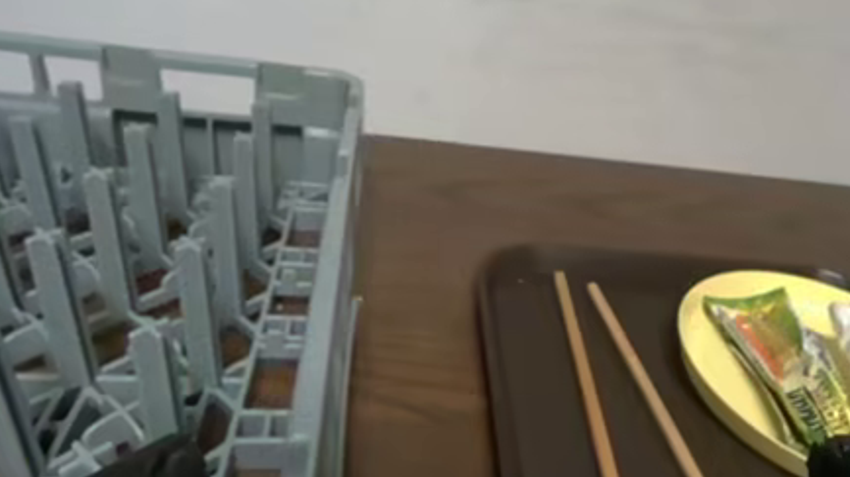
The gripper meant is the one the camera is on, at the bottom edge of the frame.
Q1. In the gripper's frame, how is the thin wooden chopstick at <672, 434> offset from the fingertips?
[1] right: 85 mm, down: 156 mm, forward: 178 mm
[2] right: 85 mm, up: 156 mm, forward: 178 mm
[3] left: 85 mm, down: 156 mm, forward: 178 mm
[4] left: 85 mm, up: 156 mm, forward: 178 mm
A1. 1

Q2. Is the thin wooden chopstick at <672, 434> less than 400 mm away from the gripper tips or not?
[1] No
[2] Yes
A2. 2

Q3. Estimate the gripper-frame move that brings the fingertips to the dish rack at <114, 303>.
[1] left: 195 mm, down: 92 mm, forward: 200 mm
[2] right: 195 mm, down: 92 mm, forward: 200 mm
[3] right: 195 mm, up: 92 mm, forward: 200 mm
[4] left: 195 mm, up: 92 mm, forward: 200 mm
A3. 1

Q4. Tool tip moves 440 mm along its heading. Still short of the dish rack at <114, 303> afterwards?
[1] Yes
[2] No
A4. 2

